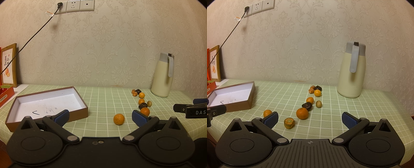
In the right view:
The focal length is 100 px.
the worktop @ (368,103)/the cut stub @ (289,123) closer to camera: The cut stub.
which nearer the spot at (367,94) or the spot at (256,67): The spot at (367,94).
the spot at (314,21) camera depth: 43 centimetres.
